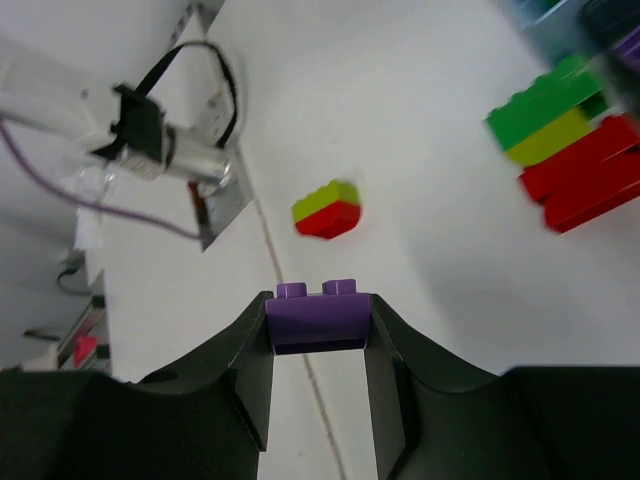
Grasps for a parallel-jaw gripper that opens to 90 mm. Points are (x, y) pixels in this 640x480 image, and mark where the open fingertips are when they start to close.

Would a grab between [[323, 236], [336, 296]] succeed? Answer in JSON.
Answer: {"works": false, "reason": "finger_hits_object"}

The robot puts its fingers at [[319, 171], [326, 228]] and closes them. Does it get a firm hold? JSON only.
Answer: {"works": false, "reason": "finger_hits_object"}

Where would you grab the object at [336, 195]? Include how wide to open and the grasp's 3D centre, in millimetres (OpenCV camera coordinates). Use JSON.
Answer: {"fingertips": [[319, 184], [331, 254]], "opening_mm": 76, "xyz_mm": [-2, -26, 393]}

